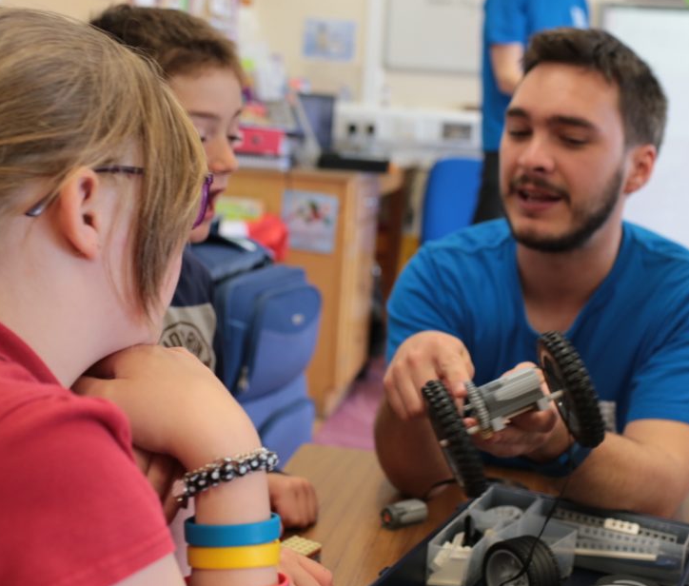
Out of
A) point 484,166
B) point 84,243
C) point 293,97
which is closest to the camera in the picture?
point 84,243

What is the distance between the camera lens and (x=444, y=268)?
1.43m

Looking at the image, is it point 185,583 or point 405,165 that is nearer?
point 185,583

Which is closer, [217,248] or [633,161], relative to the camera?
[633,161]

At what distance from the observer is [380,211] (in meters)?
4.26

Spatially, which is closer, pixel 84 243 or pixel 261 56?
pixel 84 243

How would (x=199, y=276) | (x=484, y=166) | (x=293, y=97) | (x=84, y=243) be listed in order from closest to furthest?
(x=84, y=243)
(x=199, y=276)
(x=484, y=166)
(x=293, y=97)

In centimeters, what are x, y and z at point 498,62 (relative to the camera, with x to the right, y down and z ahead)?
(46, -69, 272)

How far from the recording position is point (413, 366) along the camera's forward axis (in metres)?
1.01

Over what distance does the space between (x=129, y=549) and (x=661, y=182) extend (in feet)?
14.0

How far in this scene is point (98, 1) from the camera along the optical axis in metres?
2.31

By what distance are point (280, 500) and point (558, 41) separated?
0.89 metres

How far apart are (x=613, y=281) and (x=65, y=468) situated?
1.07 metres

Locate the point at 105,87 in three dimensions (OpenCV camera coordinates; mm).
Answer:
(-153, -132, 585)

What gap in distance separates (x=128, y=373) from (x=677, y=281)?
36.6 inches

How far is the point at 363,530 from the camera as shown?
0.96 meters

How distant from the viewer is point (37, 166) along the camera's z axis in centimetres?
55

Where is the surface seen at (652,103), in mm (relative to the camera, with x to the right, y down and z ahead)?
(501, -309, 1491)

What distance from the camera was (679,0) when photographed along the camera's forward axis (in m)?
4.21

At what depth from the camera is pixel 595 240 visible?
4.69ft

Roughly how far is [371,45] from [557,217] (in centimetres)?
317

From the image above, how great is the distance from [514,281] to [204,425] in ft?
2.85

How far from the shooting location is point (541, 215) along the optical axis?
4.67ft
